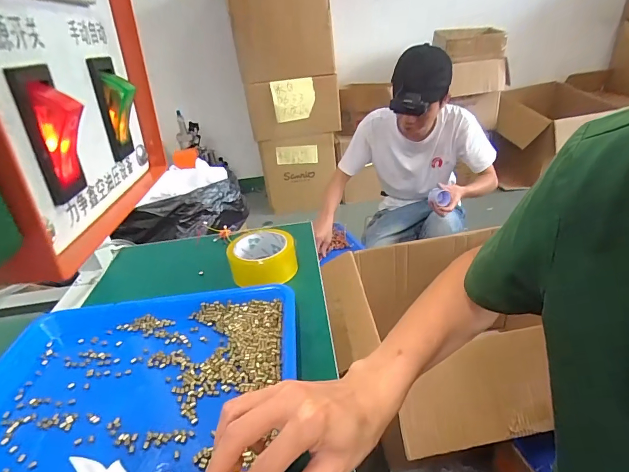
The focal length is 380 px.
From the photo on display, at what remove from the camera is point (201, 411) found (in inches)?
15.08

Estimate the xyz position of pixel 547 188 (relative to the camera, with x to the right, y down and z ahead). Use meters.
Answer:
(0.163, -0.033, 0.253)

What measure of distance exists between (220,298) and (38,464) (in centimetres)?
23.2

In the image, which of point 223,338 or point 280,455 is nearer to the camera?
point 280,455

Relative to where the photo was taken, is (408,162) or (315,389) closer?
(315,389)

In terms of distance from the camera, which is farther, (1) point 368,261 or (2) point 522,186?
(2) point 522,186

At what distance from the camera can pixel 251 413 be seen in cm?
26.9

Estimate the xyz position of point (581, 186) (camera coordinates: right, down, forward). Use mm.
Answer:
(170, -32, 230)

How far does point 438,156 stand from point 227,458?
3.931ft

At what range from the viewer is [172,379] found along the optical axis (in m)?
0.422

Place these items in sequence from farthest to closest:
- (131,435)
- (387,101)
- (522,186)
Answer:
(387,101), (522,186), (131,435)

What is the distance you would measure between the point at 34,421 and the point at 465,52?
1.917m

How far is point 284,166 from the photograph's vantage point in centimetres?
210.2

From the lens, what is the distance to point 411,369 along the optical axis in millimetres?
324

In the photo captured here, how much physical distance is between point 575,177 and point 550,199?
0.83 inches

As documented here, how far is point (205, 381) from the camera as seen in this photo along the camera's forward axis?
0.413 metres

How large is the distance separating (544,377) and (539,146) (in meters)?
1.464

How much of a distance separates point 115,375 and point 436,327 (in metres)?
0.356

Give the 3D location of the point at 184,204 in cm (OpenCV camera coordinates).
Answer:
(-28.2, -6.8, 84.3)

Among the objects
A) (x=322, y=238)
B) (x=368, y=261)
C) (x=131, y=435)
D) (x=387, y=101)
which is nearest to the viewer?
(x=131, y=435)

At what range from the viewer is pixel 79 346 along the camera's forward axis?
481 millimetres

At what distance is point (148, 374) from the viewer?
433mm

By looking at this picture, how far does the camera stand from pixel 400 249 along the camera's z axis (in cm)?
111.1
